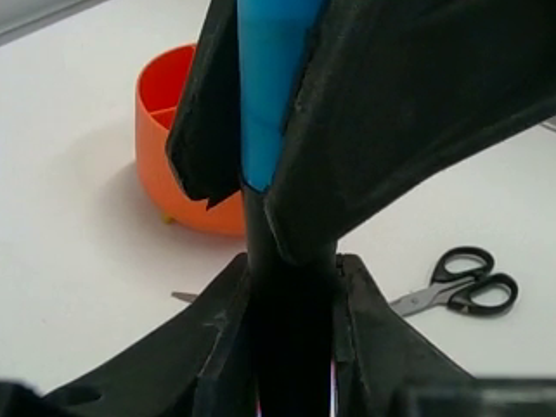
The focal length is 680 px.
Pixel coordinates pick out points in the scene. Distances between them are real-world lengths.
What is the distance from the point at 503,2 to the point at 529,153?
2.007 feet

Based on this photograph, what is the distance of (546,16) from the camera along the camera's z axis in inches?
4.15

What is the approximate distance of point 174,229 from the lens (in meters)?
0.52

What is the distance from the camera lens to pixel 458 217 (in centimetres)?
57.8

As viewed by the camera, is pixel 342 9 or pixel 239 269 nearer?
pixel 342 9

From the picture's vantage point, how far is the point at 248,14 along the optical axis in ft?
0.34

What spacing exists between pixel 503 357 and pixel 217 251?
0.22 metres

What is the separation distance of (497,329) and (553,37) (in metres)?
0.42

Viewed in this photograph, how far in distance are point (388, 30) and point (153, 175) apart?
1.334 feet

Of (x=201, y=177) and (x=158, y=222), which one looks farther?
(x=158, y=222)

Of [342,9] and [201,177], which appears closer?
[342,9]

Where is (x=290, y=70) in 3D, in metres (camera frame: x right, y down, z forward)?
(0.002, -0.021, 0.102)

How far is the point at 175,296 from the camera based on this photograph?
1.540 ft

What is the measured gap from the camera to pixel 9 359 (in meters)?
0.42

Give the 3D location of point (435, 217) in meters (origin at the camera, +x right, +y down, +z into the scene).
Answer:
(0.135, 0.007, 0.573)

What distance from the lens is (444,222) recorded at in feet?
1.87

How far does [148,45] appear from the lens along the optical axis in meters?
0.71

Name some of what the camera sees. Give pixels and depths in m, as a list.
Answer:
- blue cap (284, 73): 0.102 m
